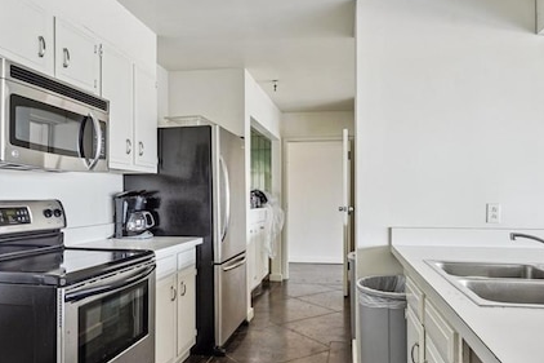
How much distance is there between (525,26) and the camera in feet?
7.97

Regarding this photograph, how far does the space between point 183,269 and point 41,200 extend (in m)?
1.03

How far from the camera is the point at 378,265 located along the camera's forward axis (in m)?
2.53

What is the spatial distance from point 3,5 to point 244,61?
236cm

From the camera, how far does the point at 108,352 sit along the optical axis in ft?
6.03

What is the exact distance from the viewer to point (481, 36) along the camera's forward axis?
97.3 inches

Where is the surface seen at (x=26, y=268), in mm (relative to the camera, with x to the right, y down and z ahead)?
(-1004, 355, 1690)

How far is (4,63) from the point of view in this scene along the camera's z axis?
5.34ft

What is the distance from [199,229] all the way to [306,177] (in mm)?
4329

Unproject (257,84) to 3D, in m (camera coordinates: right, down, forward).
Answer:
(-0.16, -1.09, 4.65)

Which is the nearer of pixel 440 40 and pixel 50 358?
pixel 50 358

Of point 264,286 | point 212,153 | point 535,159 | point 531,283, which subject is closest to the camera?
point 531,283

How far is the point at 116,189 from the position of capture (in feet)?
9.97

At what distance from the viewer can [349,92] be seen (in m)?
5.10

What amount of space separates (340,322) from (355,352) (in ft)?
3.61

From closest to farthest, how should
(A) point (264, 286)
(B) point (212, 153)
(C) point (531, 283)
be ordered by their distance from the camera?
(C) point (531, 283)
(B) point (212, 153)
(A) point (264, 286)

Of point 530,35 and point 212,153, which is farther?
point 212,153

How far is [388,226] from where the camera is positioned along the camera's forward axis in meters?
2.51

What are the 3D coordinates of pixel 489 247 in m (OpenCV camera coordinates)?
(1.28, 0.39, 2.38)

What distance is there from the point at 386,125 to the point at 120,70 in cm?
171

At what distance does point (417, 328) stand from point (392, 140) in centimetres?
121

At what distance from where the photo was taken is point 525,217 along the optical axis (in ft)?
7.88
